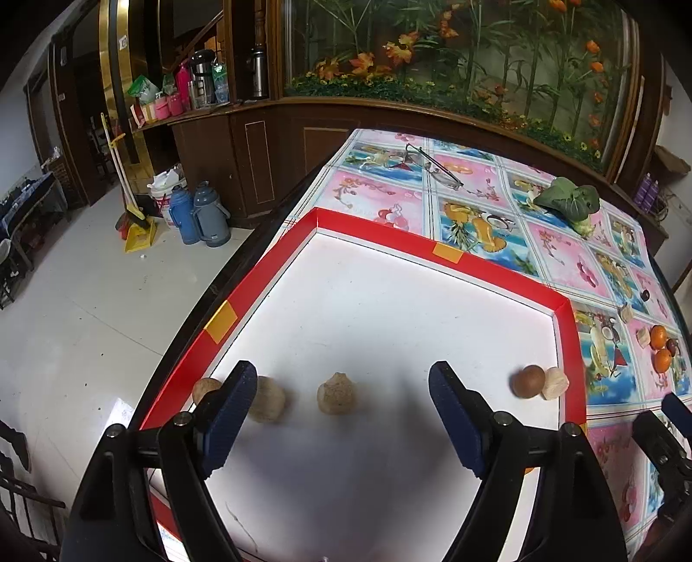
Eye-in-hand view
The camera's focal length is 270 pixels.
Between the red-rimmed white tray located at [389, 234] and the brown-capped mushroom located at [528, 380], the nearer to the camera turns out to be the brown-capped mushroom.
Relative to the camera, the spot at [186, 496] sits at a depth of 4.0 centimetres.
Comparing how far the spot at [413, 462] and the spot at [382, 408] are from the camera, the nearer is the spot at [413, 462].
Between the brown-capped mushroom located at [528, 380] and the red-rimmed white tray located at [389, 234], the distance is 15.7 centimetres.
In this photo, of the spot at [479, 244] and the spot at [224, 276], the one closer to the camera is the spot at [224, 276].
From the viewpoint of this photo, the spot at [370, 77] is 86.6 centimetres away.
